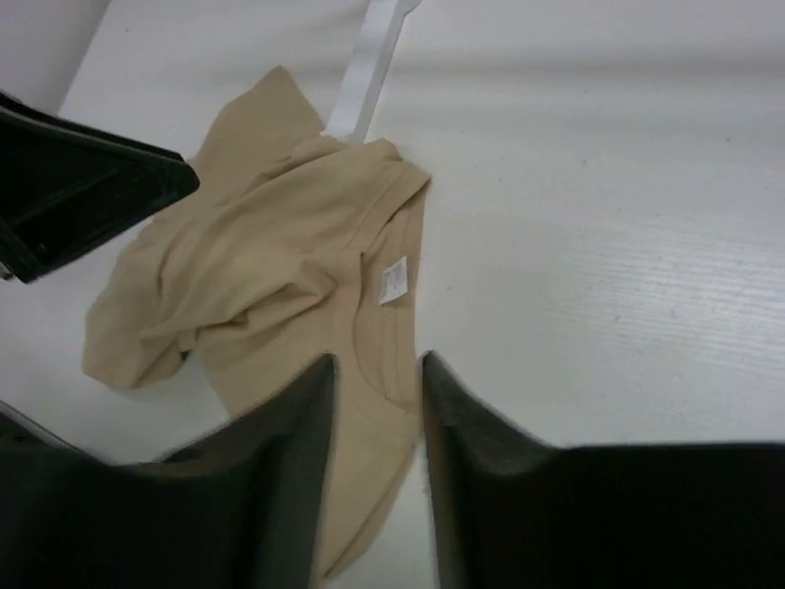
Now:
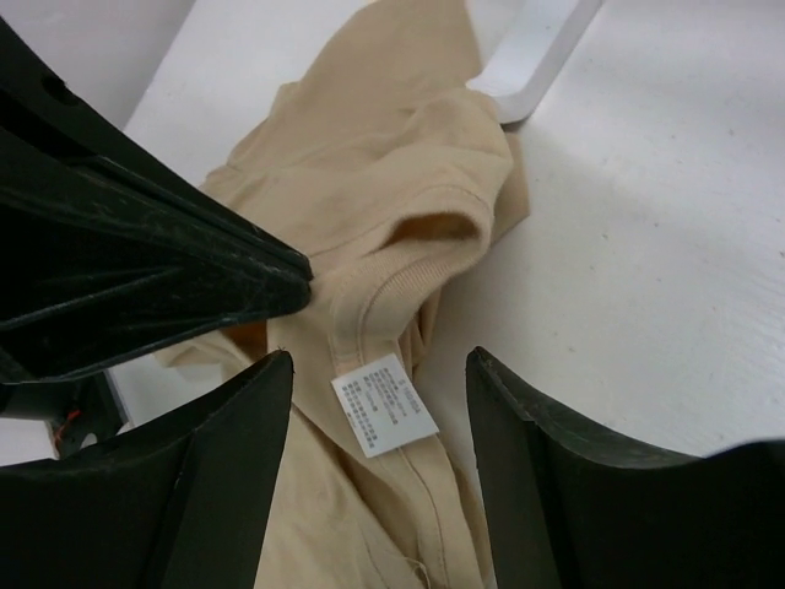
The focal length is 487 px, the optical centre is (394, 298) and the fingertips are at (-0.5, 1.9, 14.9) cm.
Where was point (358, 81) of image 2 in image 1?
[239, 147]
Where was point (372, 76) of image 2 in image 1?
[248, 143]
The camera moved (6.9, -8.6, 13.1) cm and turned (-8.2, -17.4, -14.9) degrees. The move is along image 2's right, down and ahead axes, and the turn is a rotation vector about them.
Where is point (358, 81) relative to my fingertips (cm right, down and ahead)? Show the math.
Match in image 1: (239, 147)
Lens distortion: small
Corrected for the turn = (239, 147) rotated by (8.2, 17.4, 14.9) degrees = (440, 57)
Disparity in x = 440 − 358 = 82 px
Pixels from centre = 440 − 394 = 46 px
Depth = (focal length × move right − pixels from centre × move ahead) ÷ disparity = (487 × 6.9 − 46 × 13.1) ÷ 82 = (3360.3 − 602.6) ÷ 82 = 2757.7 ÷ 82 = 33.6 cm
Right of the camera = (x − centre x) × depth ÷ focal length = (358 − 394) × 33.6 ÷ 487 = -2.5 cm
Down from the camera = (y − centre y) × depth ÷ focal length = (81 − 298) × 33.6 ÷ 487 = -15.0 cm
Offset = (right, down, depth) − fingertips = (-2.5, -15.0, 33.6) − (-0.5, 1.9, 14.9) = (-2.0, -16.9, 18.7) cm
Between the fingers? no
